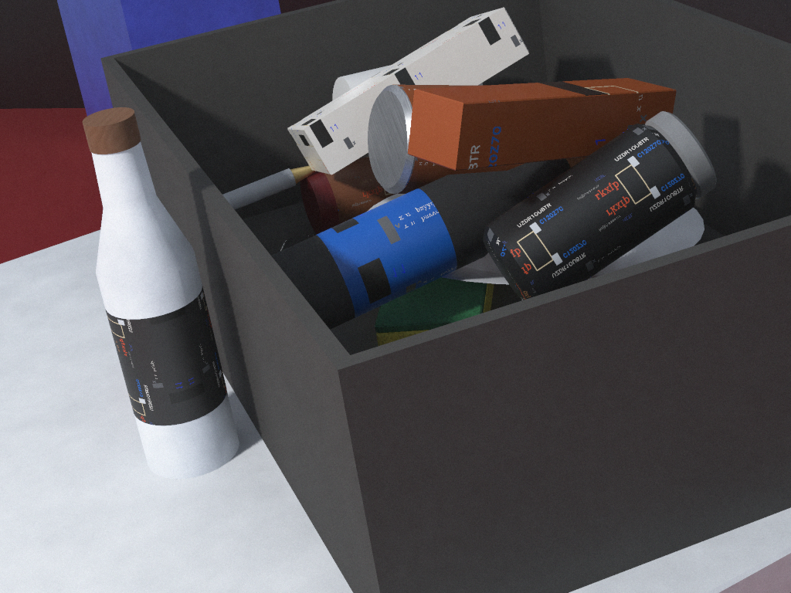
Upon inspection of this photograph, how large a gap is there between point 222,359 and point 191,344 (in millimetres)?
134

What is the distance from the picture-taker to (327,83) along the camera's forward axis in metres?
1.20

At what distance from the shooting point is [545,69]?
4.176 ft

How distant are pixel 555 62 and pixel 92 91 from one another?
201.8cm

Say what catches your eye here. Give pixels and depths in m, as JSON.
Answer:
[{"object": "jar", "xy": [600, 207], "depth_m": 0.851}, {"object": "bottle", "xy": [407, 240], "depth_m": 0.888}]

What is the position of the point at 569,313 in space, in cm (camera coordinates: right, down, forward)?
(8.2, 0.8, 65.3)

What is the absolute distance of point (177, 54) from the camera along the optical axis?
1.14 metres

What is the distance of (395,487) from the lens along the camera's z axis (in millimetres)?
655

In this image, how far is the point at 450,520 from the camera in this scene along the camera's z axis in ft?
2.21

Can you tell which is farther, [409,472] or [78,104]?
[78,104]

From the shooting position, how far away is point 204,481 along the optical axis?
2.836 ft

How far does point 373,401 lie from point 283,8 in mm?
3642

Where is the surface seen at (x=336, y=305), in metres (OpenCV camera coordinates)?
(-0.038, 0.006, 0.883)

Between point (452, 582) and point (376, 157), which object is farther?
point (376, 157)

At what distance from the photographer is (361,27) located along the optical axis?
46.94 inches

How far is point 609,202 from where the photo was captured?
33.51 inches

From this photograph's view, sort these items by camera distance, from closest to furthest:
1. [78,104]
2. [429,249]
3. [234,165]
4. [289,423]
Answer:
[289,423] → [429,249] → [234,165] → [78,104]

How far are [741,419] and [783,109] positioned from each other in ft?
0.97
